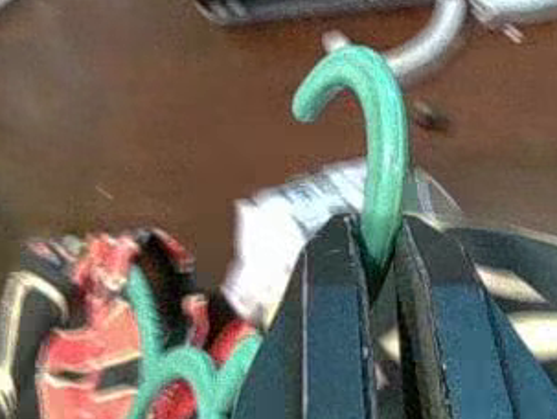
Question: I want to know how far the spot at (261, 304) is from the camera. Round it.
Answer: ~9 inches

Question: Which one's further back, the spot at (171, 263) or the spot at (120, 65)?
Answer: the spot at (120, 65)

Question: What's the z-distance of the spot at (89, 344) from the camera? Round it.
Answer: ~11 inches

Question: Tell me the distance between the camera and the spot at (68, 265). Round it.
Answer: ~13 inches

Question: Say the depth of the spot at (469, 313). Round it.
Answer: ~3 inches

